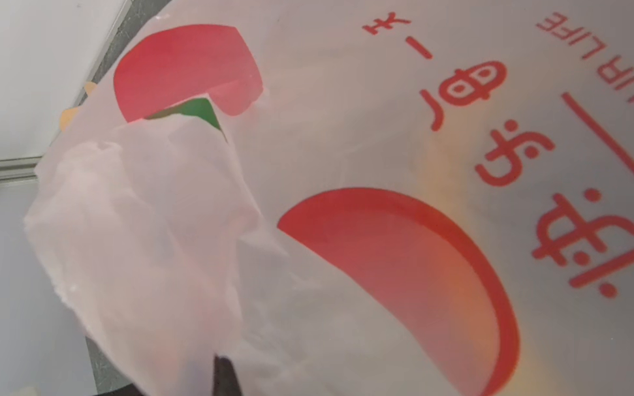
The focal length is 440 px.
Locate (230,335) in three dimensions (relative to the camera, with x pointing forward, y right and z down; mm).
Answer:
(115, -23, 32)

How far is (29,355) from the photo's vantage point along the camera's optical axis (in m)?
0.670

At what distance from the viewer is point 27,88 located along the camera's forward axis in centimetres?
56.1

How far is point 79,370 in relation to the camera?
0.720m

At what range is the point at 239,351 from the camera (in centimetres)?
11.3

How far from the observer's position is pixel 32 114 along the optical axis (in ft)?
2.040

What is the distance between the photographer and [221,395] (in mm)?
82

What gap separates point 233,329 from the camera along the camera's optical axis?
0.116 m

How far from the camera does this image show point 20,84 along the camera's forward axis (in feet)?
1.795

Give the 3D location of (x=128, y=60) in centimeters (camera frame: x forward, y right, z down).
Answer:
(15.6, -7.3, -5.0)

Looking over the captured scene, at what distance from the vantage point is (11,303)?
26.44 inches
